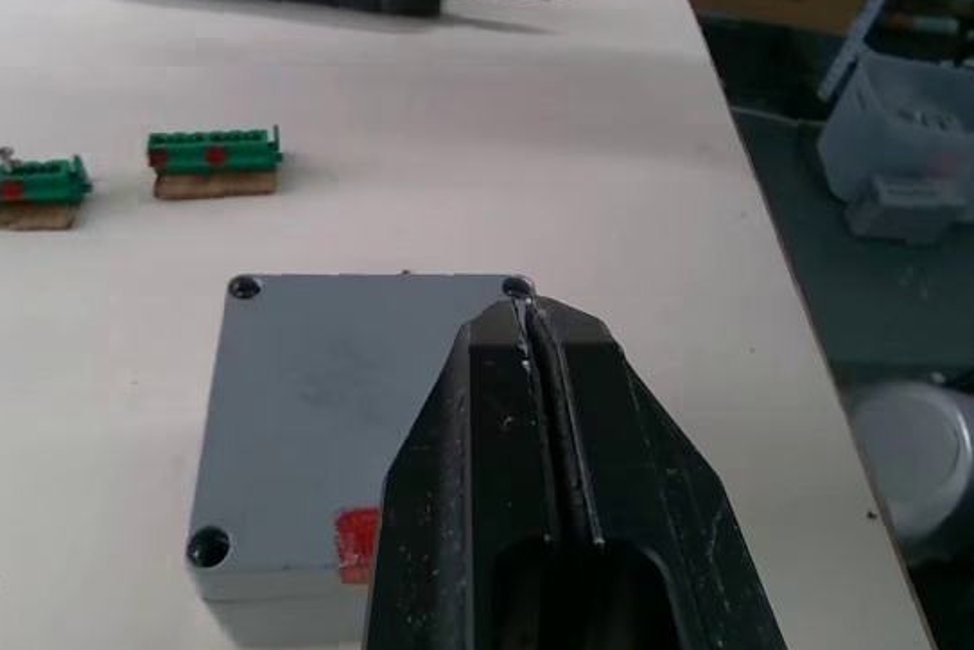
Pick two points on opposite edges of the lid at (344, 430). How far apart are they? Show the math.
Physical span: about 7.3 cm
Endpoints: (319, 597), (368, 277)
Span in pixels = sqrt((368 - 319)^2 + (597 - 277)^2) = 324 px
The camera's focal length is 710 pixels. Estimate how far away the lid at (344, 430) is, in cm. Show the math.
Distance = focal length * physical span / span in pixels = 710 * 7.3 / 324 = 16.0 cm
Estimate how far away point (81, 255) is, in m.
0.246
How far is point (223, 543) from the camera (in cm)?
13.8
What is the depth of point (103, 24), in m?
0.334
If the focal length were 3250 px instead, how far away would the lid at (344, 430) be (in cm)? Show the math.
Distance = focal length * physical span / span in pixels = 3250 * 7.3 / 324 = 73.2 cm
